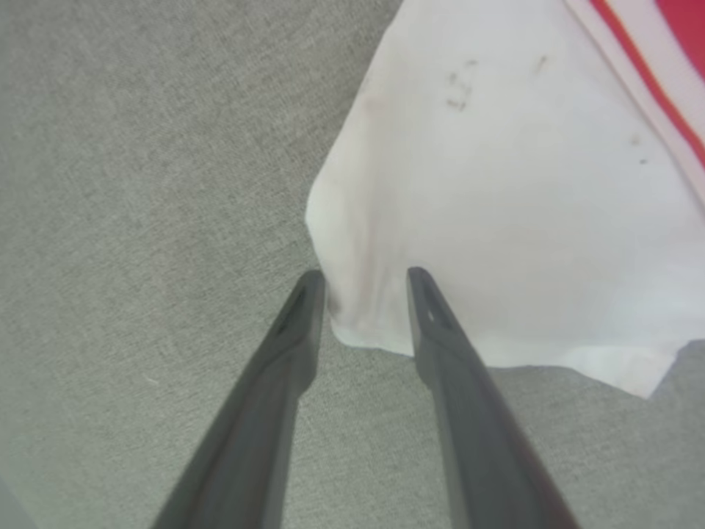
- Camera-to-spot at (577, 456) range?
- 4.7 inches
- Could you estimate how far the spot at (68, 46) is from the camera?
- 5.4 inches
- Camera distance of the spot at (330, 429)?
- 5.6 inches
- Depth of the spot at (365, 463) from the viewer?
- 5.6 inches
- Compute the norm of the vector from the spot at (161, 207) to the spot at (551, 395).
- 6.1 inches
- Please report the distance between the lens and the spot at (161, 207).
- 5.5 inches
- Depth to the spot at (551, 395), please.
- 4.6 inches
